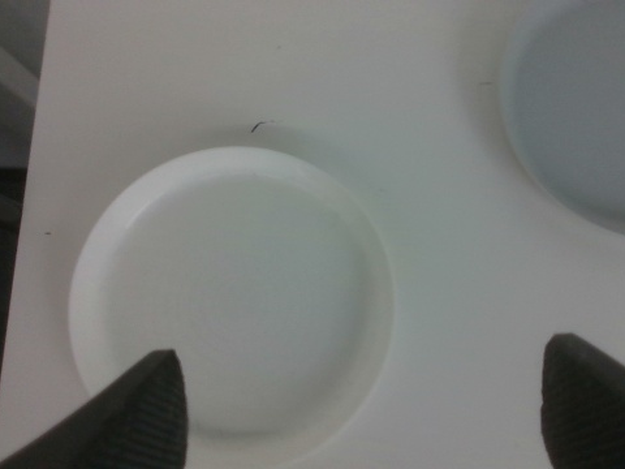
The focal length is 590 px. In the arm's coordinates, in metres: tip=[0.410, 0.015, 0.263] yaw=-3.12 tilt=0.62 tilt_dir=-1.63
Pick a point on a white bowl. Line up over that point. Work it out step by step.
White bowl: at (235, 289)
Spot straight below the gripper: (345, 378)
Gap right in the image ≈ -0.065 m
Gap up in the image ≈ 0.055 m
Image right, in the arm's axes = (cos(yaw), sin(yaw)) = (cos(-3.12), sin(-3.12)) = (-1.000, -0.022)
Image up, in the arm's axes = (-sin(yaw), cos(yaw)) = (0.022, -1.000)
Move = gap right × image right + gap up × image up = -0.065 × (-1.000, -0.022) + 0.055 × (0.022, -1.000) = (0.066, -0.054) m
New position = tip + move = (0.410, 0.015) + (0.066, -0.054) = (0.476, -0.039) m
Length of the move = √(0.066² + (-0.054)²) = 0.085 m
Already lined up (within 0.02 m)? 0.085 ≥ 0.02, so no
